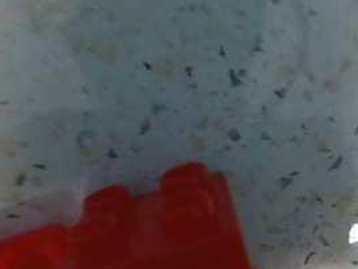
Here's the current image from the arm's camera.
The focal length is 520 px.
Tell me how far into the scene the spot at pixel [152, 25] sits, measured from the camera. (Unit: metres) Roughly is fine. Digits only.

0.10

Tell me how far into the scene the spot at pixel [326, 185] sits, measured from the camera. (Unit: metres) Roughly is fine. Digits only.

0.11

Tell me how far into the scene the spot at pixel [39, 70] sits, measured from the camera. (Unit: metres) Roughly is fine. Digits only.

0.10

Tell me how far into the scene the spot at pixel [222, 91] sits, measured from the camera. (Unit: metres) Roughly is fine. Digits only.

0.10

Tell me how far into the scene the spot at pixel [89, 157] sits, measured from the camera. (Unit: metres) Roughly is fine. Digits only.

0.11

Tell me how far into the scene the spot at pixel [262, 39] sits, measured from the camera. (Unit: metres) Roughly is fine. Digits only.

0.10

